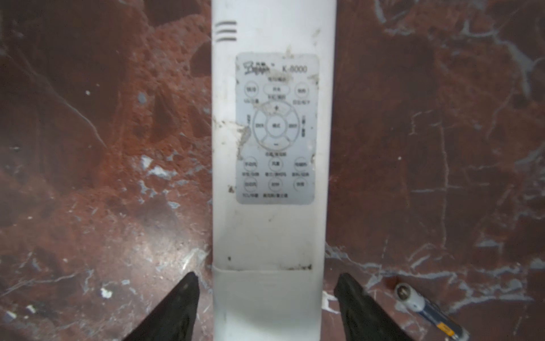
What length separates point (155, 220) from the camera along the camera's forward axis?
4.09 inches

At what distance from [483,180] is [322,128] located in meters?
0.10

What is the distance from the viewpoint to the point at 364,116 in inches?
4.00

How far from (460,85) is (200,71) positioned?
0.14 metres

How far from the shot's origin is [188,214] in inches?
4.10

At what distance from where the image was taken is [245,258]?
88mm

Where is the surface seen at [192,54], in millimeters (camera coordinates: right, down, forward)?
(-37, -55, 97)

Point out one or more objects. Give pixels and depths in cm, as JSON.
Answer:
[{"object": "remote control", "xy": [271, 177], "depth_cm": 8.5}, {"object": "marble", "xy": [88, 148], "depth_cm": 10.0}]

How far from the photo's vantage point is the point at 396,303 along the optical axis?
4.38 inches

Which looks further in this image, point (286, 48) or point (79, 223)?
point (79, 223)

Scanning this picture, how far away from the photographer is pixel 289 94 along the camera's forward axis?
0.08 metres

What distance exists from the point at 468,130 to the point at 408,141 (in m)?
0.03

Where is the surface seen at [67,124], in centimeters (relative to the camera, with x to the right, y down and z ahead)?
(-10.1, -2.3, 9.8)

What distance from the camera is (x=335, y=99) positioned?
0.10m

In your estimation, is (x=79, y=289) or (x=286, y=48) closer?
(x=286, y=48)

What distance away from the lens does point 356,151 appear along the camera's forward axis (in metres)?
0.10

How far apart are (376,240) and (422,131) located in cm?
6.1

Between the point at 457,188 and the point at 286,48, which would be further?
the point at 457,188
